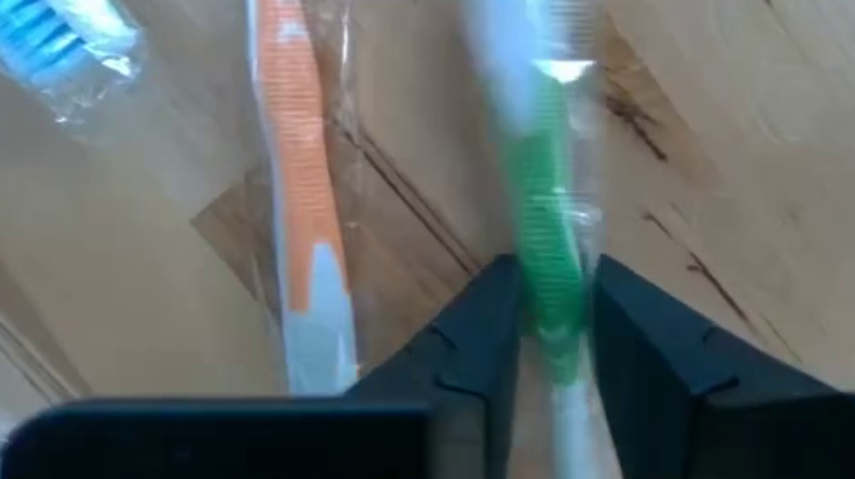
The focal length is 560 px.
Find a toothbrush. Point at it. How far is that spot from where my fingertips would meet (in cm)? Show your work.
Where the fingertips would meet: at (561, 271), depth ≈ 10.9 cm
Toothbrush: at (318, 332), depth ≈ 10.4 cm
Forward = object depth - fingertip depth = 10.4 - 10.9 = -0.5 cm
Right of the fingertips ≈ -4.6 cm
Down from the fingertips ≈ 1.1 cm
Total distance = √(forward² + right² + down²) = √((-0.5)² + (-4.6)² + 1.1²) = 4.8 cm
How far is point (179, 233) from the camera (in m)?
0.107
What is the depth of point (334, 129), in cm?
10.4
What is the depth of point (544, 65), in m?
0.096
